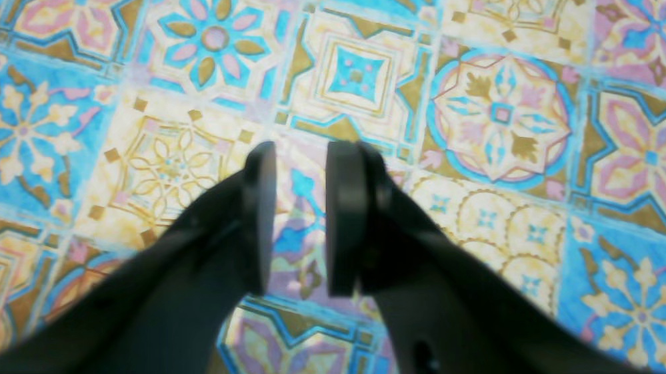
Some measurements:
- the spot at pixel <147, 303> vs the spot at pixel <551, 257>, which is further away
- The spot at pixel <551, 257>.
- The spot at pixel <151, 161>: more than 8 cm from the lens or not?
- Yep.
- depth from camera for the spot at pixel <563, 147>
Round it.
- Approximately 22 cm.
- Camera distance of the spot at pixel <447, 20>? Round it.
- Approximately 23 cm.
